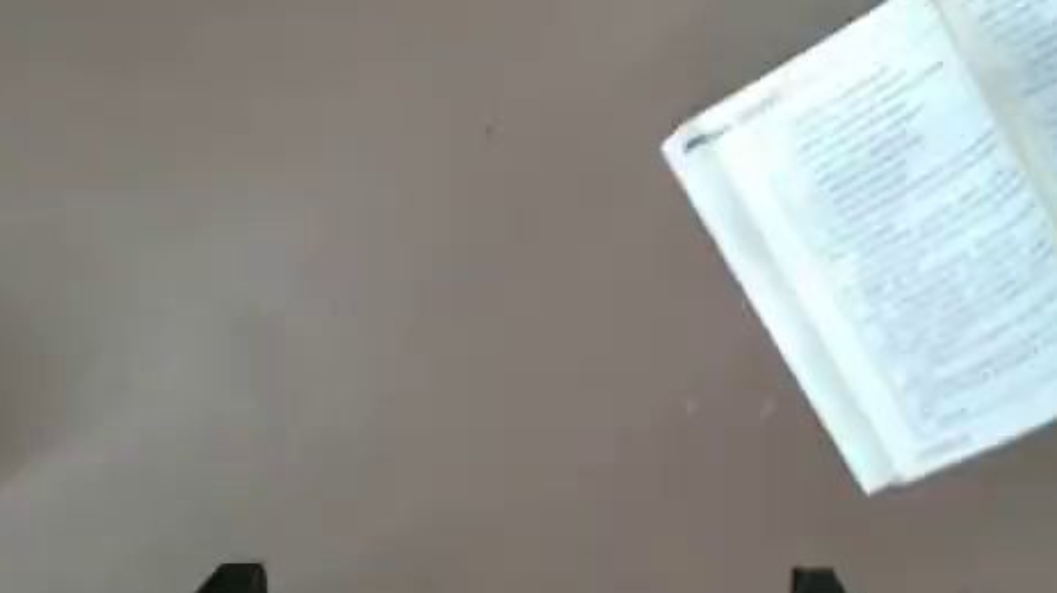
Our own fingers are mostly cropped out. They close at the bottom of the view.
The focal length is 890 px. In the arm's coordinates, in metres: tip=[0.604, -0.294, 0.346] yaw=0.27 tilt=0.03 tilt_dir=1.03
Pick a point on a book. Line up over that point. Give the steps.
Book: pixel (1012, 281)
Where the gripper would land: (566, 315)
Error right in the image ~ 0.236 m
Error up in the image ~ 0.021 m
Image right, in the arm's axes = (cos(yaw), sin(yaw)) = (cos(0.27), sin(0.27)) = (0.964, 0.267)
Image up, in the arm's axes = (-sin(yaw), cos(yaw)) = (-0.267, 0.964)
Move = error right * image right + error up * image up = 0.236 * (0.964, 0.267) + 0.021 * (-0.267, 0.964) = (0.222, 0.083) m
Goal = tip + move = (0.604, -0.294) + (0.222, 0.083) = (0.826, -0.211) m
Length of the move = sqrt(0.222**2 + 0.083**2) = 0.237 m
Lined up before the move (within 0.02 m)? 0.237 >= 0.02, so no
